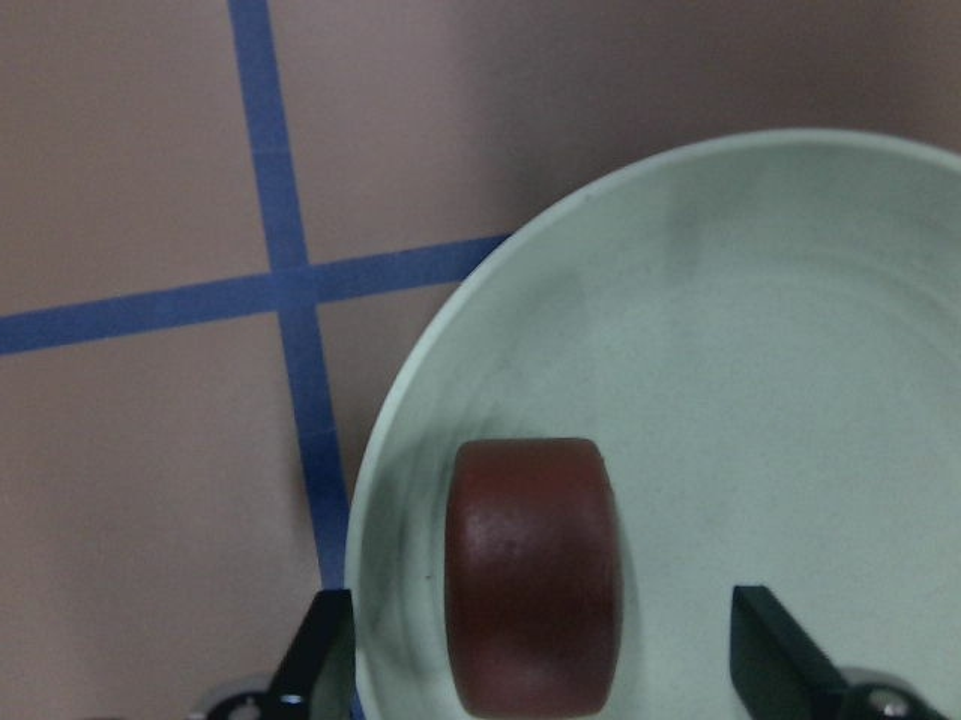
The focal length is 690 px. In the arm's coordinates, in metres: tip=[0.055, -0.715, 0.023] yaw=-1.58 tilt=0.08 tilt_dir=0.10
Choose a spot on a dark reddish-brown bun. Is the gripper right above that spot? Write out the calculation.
Dark reddish-brown bun: at (535, 579)
Where the gripper would land: (538, 611)
Gap right in the image ≈ -0.002 m
Gap up in the image ≈ 0.015 m
Image right, in the arm's axes = (cos(yaw), sin(yaw)) = (cos(-1.58), sin(-1.58)) = (-0.009, -1.000)
Image up, in the arm's axes = (-sin(yaw), cos(yaw)) = (1.000, -0.009)
Move = gap right · image right + gap up · image up = -0.002 · (-0.009, -1.000) + 0.015 · (1.000, -0.009) = (0.015, 0.002) m
New position = tip + move = (0.055, -0.715) + (0.015, 0.002) = (0.070, -0.713) m
Distance to move = √(0.015² + 0.002²) = 0.015 m
Lined up (within 0.02 m)? 0.015 < 0.02, so yes
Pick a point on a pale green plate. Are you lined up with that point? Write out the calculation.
Pale green plate: at (750, 330)
Where the gripper would land: (538, 611)
Gap right in the image ≈ 0.054 m
Gap up in the image ≈ 0.065 m
Image right, in the arm's axes = (cos(yaw), sin(yaw)) = (cos(-1.58), sin(-1.58)) = (-0.009, -1.000)
Image up, in the arm's axes = (-sin(yaw), cos(yaw)) = (1.000, -0.009)
Move = gap right · image right + gap up · image up = 0.054 · (-0.009, -1.000) + 0.065 · (1.000, -0.009) = (0.065, -0.055) m
New position = tip + move = (0.055, -0.715) + (0.065, -0.055) = (0.120, -0.770) m
Distance to move = √(0.065² + (-0.055)²) = 0.085 m
Lined up (within 0.02 m)? 0.085 ≥ 0.02, so no
